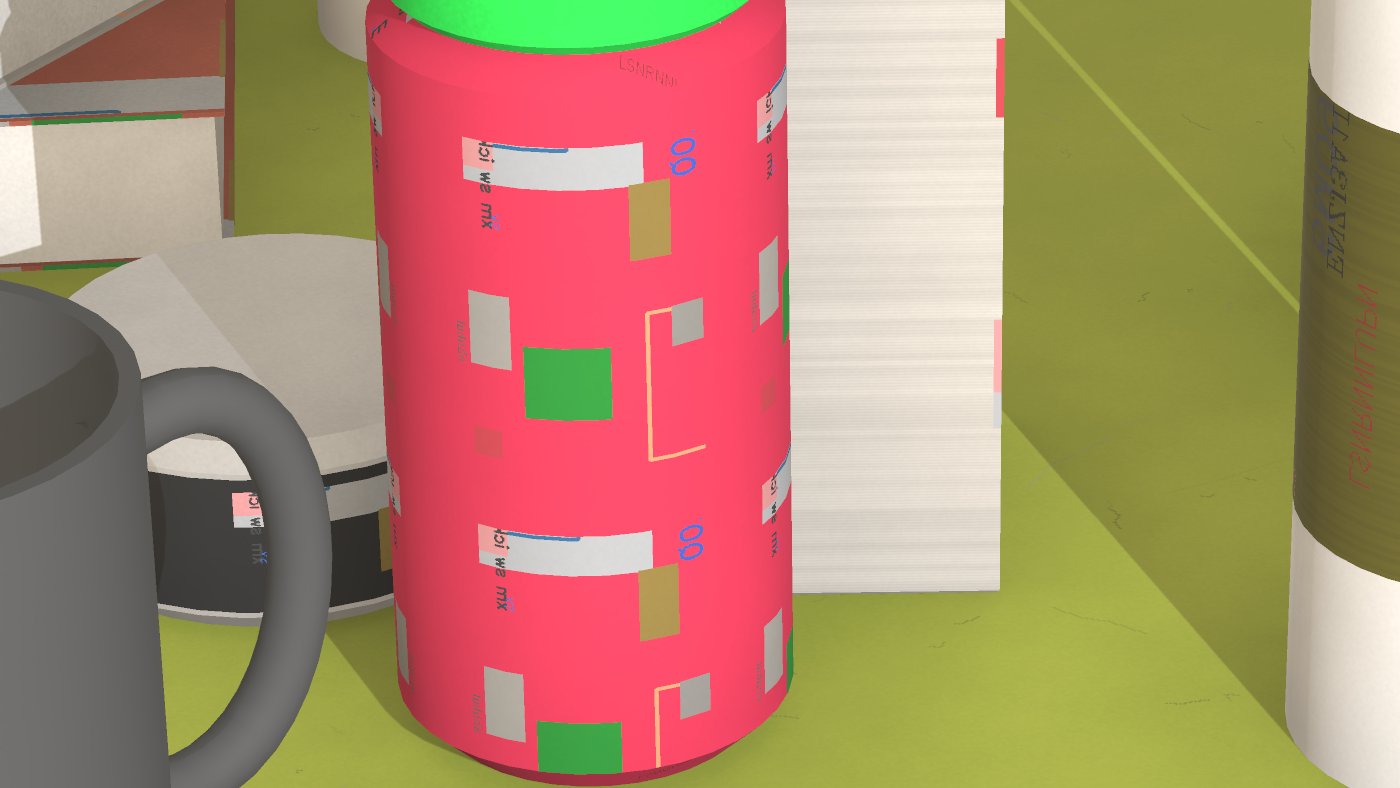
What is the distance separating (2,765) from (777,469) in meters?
0.157

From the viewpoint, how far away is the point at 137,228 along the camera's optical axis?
1043mm

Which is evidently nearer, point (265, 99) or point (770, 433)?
point (770, 433)

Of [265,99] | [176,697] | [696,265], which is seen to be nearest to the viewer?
[696,265]

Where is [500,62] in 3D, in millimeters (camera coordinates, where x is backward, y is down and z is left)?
(-819, -49, 29)

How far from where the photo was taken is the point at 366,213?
1063 mm

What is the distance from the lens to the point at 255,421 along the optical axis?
0.810 metres

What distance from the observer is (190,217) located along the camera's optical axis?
1.042 metres

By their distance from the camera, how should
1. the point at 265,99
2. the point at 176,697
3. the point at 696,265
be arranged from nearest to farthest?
the point at 696,265 < the point at 176,697 < the point at 265,99

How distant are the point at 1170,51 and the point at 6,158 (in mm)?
242

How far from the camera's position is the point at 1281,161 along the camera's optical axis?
42.36 inches

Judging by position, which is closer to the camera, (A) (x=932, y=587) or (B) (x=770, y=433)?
(B) (x=770, y=433)

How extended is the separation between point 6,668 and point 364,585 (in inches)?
6.71

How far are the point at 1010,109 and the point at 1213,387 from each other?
123mm

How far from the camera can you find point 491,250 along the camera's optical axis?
0.831 m

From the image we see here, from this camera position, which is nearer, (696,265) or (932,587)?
(696,265)

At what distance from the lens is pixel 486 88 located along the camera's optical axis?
0.819m

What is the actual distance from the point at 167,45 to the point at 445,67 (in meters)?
0.244

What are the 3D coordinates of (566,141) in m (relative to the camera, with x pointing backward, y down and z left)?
(-0.819, -0.037, 0.020)

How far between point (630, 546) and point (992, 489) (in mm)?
91

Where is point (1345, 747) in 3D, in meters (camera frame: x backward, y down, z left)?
(-0.872, 0.056, -0.101)

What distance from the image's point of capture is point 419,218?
837 mm

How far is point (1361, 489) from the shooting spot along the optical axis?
0.849 metres
